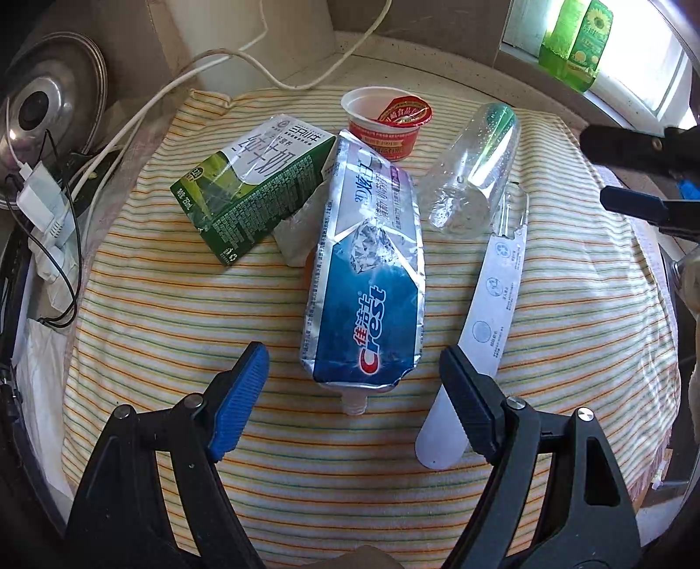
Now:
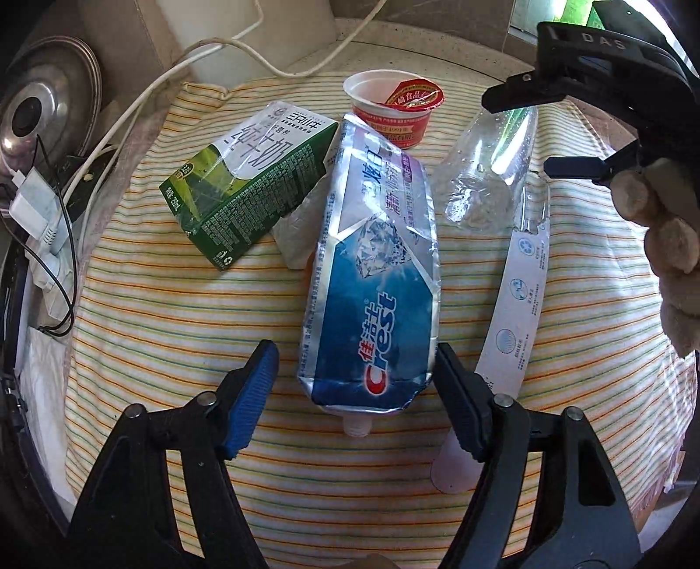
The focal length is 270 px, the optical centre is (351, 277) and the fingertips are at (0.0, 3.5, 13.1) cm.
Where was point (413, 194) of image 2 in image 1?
[401, 202]
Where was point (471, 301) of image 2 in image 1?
[451, 297]
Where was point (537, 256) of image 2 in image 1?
[512, 258]
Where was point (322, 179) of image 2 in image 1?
[320, 186]
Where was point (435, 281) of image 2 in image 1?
[420, 276]
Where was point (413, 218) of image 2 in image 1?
[400, 223]
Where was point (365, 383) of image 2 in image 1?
[360, 364]
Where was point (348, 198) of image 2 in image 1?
[343, 206]
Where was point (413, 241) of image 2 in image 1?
[400, 243]
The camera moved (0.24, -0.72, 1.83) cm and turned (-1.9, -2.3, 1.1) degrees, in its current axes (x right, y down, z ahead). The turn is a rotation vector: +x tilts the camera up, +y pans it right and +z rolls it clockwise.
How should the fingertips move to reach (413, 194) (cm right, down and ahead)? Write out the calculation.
Same point in image 1: (401, 202)
Lens distortion: small
Without the rotation = (401, 202) rotated by (1.9, 2.3, -1.1) degrees = (411, 191)
Shift in y = 191 - 194 = -3 px, too small to triangulate
Depth ≈ 13.5 cm
Right of the camera ≈ 3.3 cm
Down from the camera ≈ -4.3 cm
From the fingertips = (right, down, depth) - fingertips = (3.3, -4.3, 13.5) - (0.0, 3.5, 13.1) = (3.3, -7.8, 0.4) cm
Between the fingers? no
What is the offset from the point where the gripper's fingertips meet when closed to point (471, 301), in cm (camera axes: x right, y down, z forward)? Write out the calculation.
Same point in image 1: (451, 297)
Lens distortion: small
Without the rotation = (451, 297) rotated by (1.9, 2.3, -1.1) degrees = (464, 286)
Shift in y = 286 - 301 = -15 px
Pixels from centre = 286 - 277 = 9 px
Depth = (focal length × move down - pixels from centre × move ahead) / shift = (270 × (-0.72) - 9 × 1.83) / (-15) = (-194.4 - 16.47) / (-15) = -210.87 / (-15) = 14.1 cm
Right of the camera ≈ 6.7 cm
Down from the camera ≈ 1.3 cm
From the fingertips = (right, down, depth) - fingertips = (6.7, 1.3, 14.1) - (0.0, 3.5, 13.1) = (6.7, -2.2, 1.0) cm
Between the fingers? no
